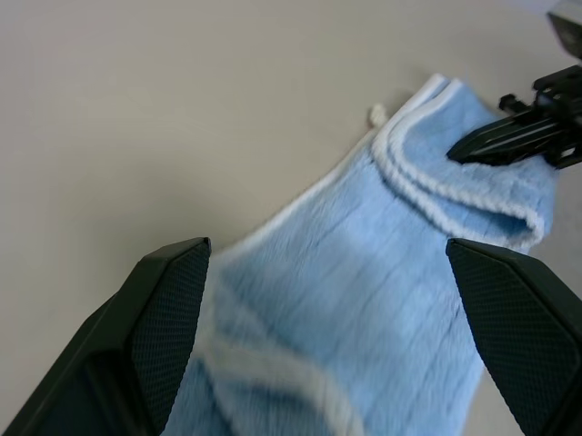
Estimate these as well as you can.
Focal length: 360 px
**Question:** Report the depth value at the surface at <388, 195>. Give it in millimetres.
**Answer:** 211 mm

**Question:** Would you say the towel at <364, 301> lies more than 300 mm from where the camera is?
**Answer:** nope

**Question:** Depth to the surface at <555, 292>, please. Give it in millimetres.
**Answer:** 67 mm

